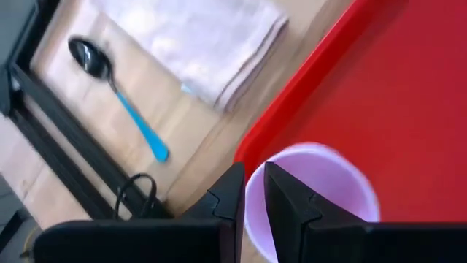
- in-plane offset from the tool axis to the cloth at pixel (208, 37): left by 4.1 cm, then up by 6.6 cm
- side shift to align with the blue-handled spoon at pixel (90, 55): left by 19.9 cm
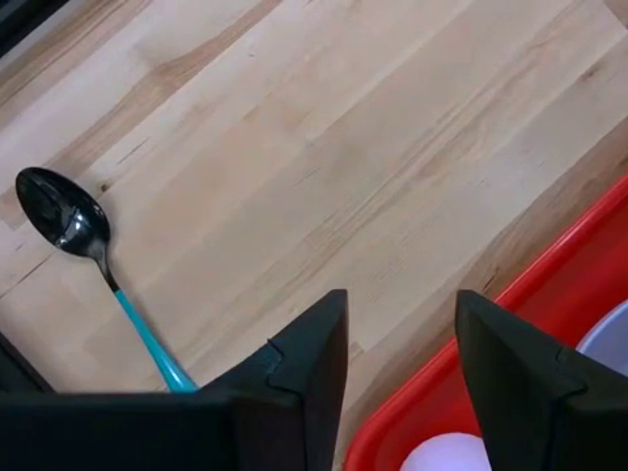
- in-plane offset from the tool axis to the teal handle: left by 14.2 cm, then down by 13.1 cm
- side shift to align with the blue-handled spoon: left by 20.7 cm
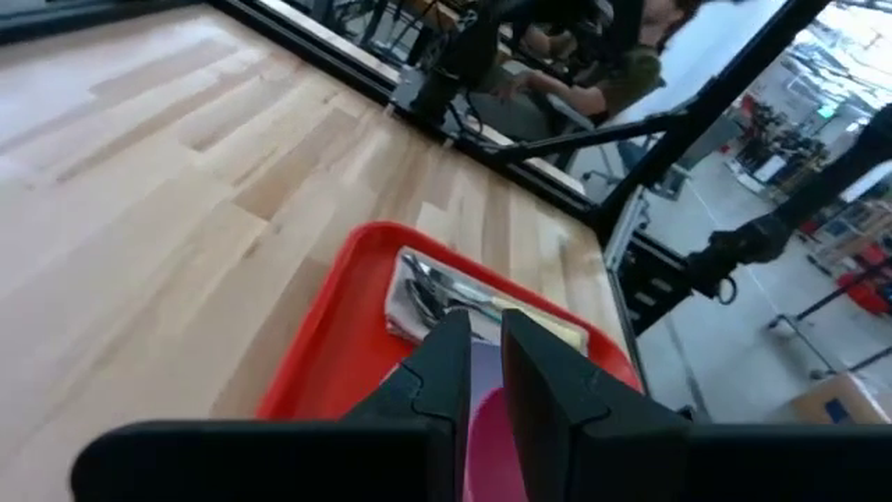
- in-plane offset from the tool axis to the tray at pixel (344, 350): left by 9.4 cm, then down by 13.9 cm
